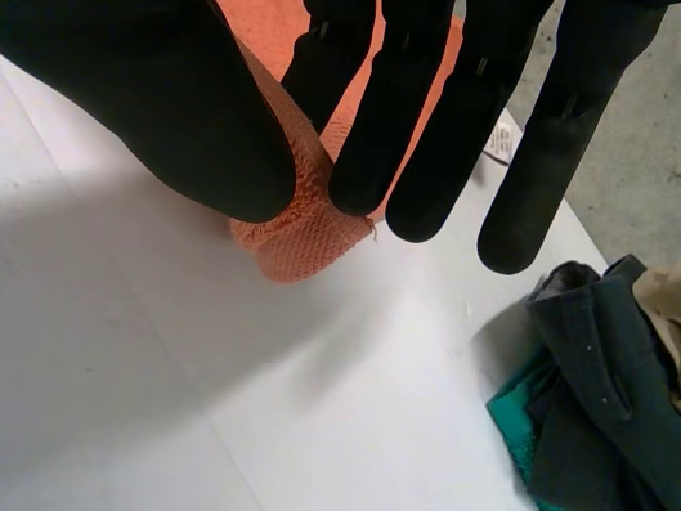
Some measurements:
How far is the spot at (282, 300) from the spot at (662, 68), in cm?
48.7 centimeters

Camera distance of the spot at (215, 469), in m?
0.143 meters

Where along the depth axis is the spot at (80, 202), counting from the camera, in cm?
15.3 centimeters

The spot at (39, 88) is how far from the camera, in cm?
16.2 centimeters

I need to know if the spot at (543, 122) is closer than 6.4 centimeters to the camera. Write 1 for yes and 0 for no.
0

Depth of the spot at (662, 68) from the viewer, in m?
0.483 meters

